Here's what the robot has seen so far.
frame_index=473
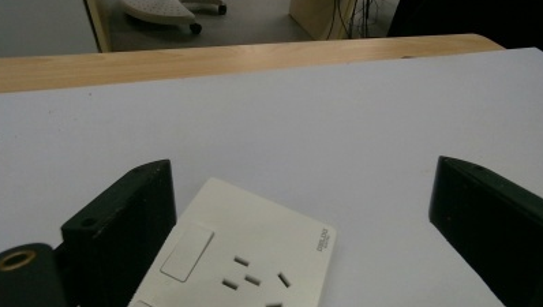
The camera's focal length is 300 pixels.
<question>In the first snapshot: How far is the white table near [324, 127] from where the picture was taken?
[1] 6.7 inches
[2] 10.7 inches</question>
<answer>2</answer>
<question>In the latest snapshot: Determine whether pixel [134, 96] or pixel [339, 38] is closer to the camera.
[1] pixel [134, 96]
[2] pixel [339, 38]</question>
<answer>1</answer>
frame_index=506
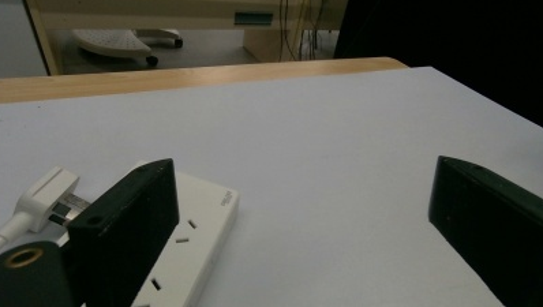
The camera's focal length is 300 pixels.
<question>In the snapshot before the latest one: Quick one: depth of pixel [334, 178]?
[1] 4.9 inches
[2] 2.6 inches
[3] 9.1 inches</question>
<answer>3</answer>
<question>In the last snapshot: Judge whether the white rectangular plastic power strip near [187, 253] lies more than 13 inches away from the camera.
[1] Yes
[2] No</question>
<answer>2</answer>
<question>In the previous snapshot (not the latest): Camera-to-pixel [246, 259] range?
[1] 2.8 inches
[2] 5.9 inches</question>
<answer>2</answer>
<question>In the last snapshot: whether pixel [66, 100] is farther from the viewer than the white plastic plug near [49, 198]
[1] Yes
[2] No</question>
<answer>1</answer>
